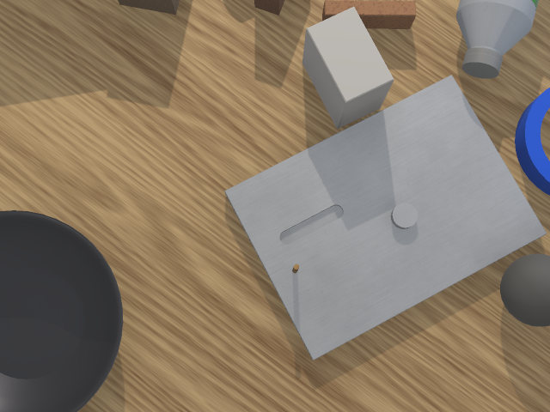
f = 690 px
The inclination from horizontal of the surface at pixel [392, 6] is 0°.
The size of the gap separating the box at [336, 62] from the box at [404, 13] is 1.3 cm.
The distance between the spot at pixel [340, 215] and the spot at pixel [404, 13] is 17.9 cm.
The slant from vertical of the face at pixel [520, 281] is 41°.
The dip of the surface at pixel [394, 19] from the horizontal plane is 88°.
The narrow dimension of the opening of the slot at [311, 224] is 1.2 cm.
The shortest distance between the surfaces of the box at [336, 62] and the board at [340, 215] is 0.5 cm.
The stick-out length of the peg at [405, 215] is 0.8 cm.
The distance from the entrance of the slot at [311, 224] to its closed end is 0.3 cm.
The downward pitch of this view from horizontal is 80°.
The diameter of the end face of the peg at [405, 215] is 2.0 cm.
